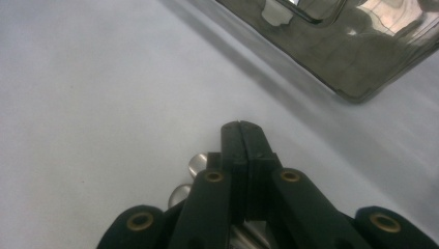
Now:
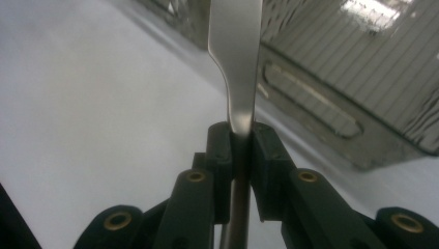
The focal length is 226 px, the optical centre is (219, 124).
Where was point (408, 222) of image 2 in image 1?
on the gripper
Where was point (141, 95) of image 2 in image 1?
hidden
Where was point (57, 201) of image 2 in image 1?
out of view
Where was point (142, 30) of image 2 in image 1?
[205, 43]
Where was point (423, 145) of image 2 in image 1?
out of view
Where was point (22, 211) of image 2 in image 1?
out of view
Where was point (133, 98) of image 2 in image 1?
hidden
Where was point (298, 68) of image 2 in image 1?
out of view
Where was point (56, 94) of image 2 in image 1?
[14, 174]
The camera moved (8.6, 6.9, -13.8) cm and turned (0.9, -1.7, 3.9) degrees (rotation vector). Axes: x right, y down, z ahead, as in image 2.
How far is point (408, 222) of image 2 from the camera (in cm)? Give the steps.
Match in image 1: it moves with the camera, so can't triangulate
Estimated depth: about 5.6 cm
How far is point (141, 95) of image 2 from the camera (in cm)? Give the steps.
Match in image 1: hidden, so can't triangulate
Estimated depth: about 24.3 cm
